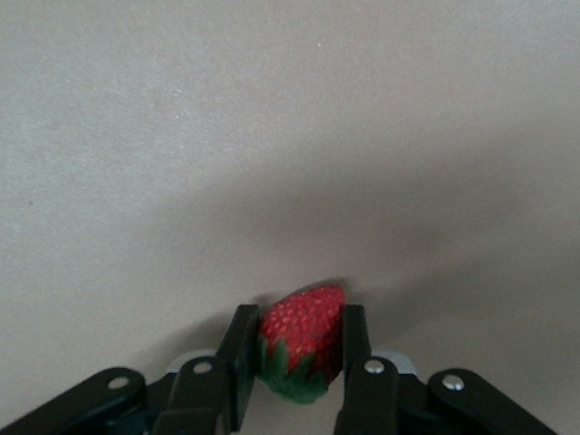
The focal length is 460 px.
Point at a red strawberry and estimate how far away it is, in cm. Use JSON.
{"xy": [301, 329], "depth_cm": 14.3}
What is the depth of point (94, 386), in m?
0.107
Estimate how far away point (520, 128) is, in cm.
17.7
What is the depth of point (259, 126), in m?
0.166
